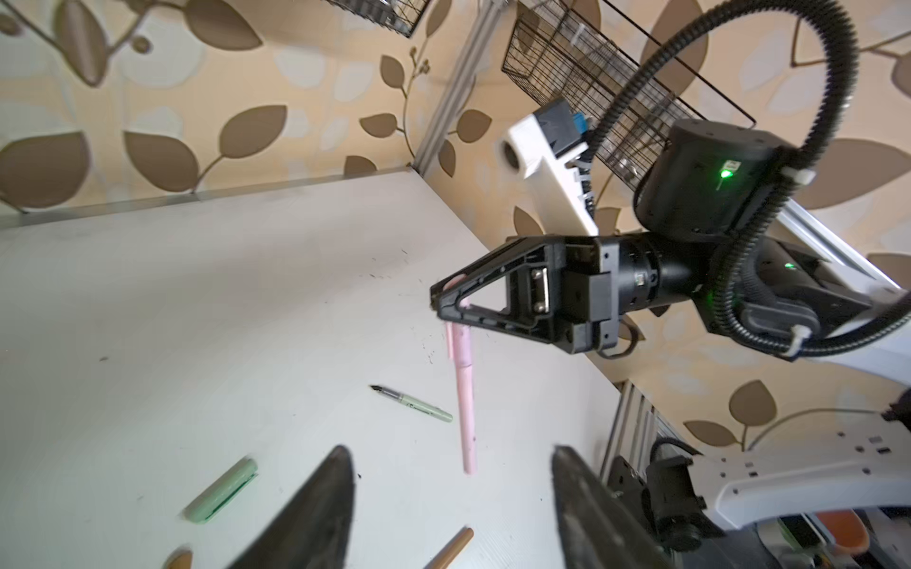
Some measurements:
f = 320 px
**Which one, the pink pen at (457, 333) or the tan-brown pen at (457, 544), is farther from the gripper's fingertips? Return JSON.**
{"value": "tan-brown pen"}

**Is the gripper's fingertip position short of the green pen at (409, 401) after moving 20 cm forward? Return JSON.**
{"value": true}

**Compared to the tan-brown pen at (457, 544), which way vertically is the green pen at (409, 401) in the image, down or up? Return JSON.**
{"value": "up"}

